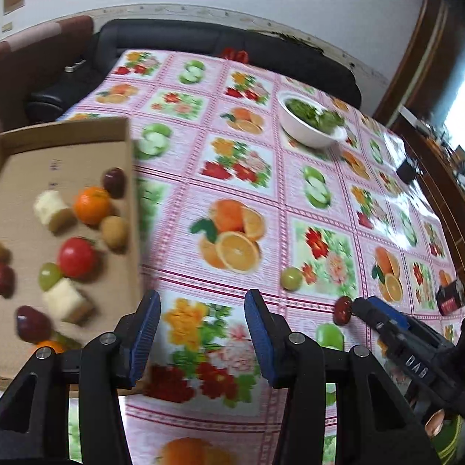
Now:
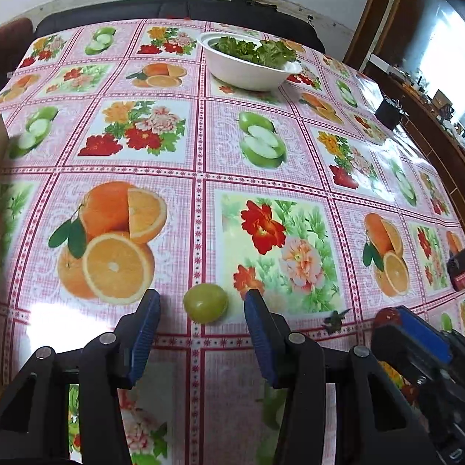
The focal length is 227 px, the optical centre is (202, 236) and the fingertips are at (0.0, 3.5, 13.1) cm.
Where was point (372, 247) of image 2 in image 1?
[378, 268]
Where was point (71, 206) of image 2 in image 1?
[203, 209]
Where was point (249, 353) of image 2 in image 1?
[309, 312]
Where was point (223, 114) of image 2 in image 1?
[293, 165]
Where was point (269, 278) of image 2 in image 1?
[319, 272]
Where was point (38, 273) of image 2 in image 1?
[181, 248]
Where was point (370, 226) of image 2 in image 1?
[378, 255]
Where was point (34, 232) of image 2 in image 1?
[175, 220]
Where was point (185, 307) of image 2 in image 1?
[279, 281]
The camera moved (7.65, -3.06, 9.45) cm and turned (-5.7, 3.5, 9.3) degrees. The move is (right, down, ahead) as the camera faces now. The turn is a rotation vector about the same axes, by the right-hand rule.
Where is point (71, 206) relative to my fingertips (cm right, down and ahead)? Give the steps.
Same point in image 1: (203, 209)
Lens distortion: too large to triangulate
Estimated depth: about 14.6 cm
Right of the camera: about -9.6 cm
Down from the camera: about -2.2 cm
Offset = (right, down, depth) - fingertips = (-9.6, -2.2, 14.6) - (0.0, 3.5, 13.1) = (-9.6, -5.7, 1.5) cm
Is that point where the fingertips would close? no
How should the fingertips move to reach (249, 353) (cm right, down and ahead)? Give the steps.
Same point in image 1: (309, 312)
Lens distortion: large, but it mostly cancels out here
Corrected for the turn = (309, 312) rotated by (5.7, -3.5, -9.3) degrees = (299, 270)
Parallax in y = 270 - 353 = -83 px
Pixels from centre = 270 - 236 = 34 px
Depth = (focal length * move down - pixels from centre * move ahead) / parallax = (227 * (-3.06) - 34 * 9.45) / (-83) = (-694.62 - 321.3) / (-83) = -1015.92 / (-83) = 12.2 cm
Right of the camera: about 2.9 cm
Down from the camera: about 7.0 cm
Offset = (right, down, depth) - fingertips = (2.9, 7.0, 12.2) - (0.0, 3.5, 13.1) = (2.9, 3.5, -0.9) cm
Is that point where the fingertips would close? no
